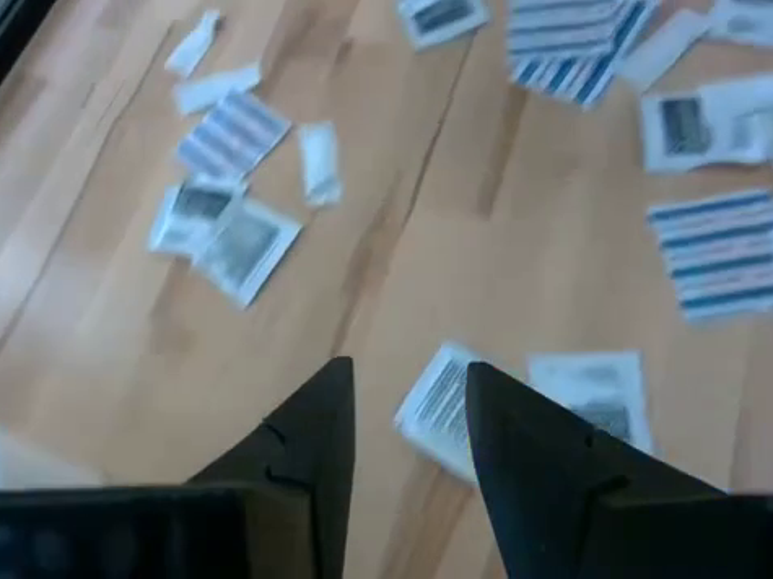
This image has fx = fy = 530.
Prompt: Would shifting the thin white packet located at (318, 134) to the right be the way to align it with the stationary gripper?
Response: yes

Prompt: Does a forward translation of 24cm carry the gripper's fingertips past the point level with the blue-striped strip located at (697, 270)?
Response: yes

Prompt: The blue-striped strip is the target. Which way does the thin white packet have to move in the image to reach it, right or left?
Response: right

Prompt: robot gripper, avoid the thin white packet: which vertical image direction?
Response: down

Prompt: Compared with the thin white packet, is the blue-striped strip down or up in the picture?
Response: down

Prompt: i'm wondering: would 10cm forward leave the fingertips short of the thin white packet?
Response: yes

